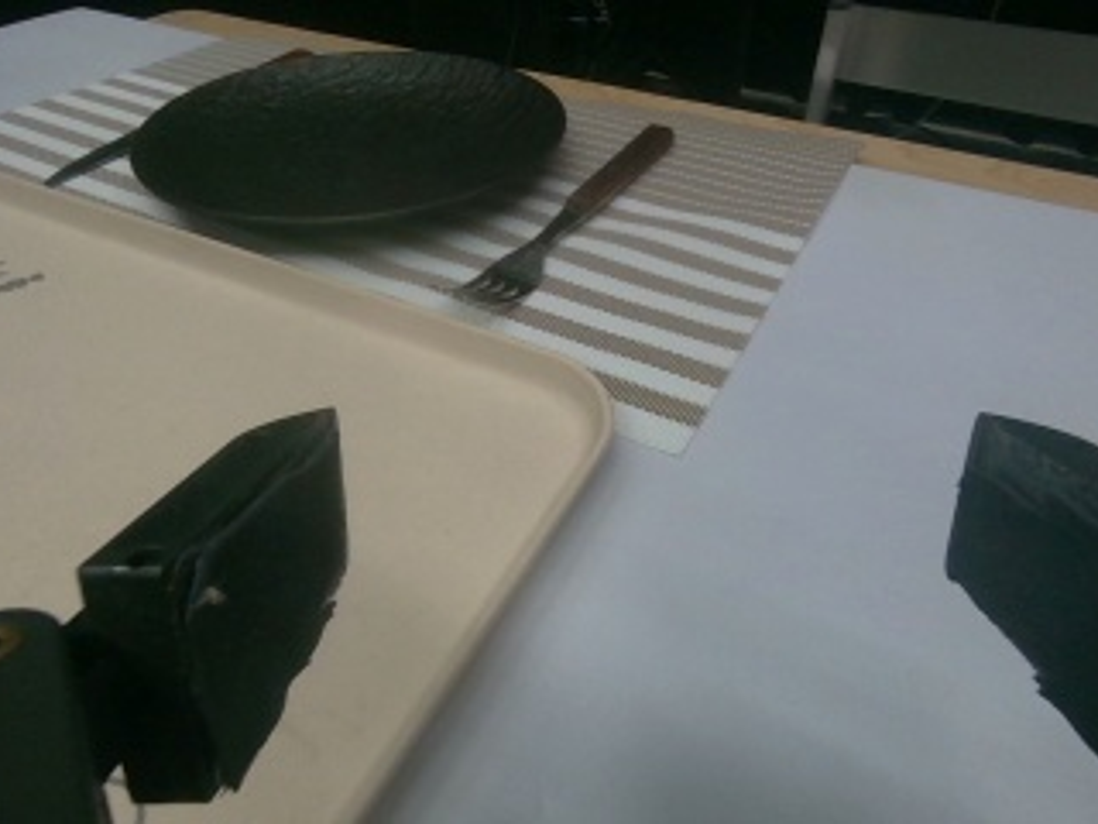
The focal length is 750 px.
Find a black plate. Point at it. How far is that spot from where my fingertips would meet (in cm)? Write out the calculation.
Where the fingertips would meet: at (630, 455), depth ≈ 11.2 cm
Black plate: at (334, 139), depth ≈ 39.0 cm
Ahead = object depth - fingertip depth = 39.0 - 11.2 = 27.8 cm
Right of the fingertips ≈ -13.3 cm
Down from the fingertips ≈ -14.9 cm
Total distance = sqrt(ahead^2 + right^2 + down^2) = sqrt(27.8^2 + (-13.3)^2 + (-14.9)^2) = 34.2 cm
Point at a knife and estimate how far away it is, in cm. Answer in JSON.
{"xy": [73, 169], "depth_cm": 37.8}
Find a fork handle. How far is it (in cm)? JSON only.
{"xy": [650, 145], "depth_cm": 38.6}
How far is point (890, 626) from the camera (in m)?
0.189
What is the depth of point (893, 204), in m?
0.359
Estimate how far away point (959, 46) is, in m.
1.458
